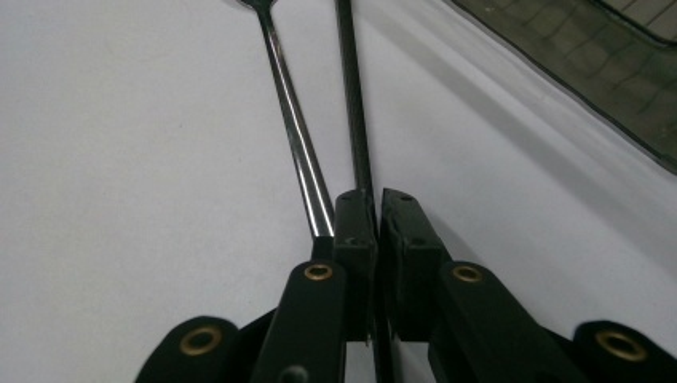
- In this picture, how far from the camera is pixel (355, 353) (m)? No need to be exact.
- about 0.08 m
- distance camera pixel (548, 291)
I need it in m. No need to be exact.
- about 0.10 m
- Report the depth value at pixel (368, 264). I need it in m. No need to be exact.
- about 0.07 m
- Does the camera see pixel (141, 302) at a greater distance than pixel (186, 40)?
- no
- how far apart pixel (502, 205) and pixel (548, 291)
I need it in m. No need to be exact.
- about 0.03 m
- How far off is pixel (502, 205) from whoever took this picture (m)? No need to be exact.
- about 0.11 m
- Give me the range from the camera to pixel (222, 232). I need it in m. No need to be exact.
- about 0.12 m
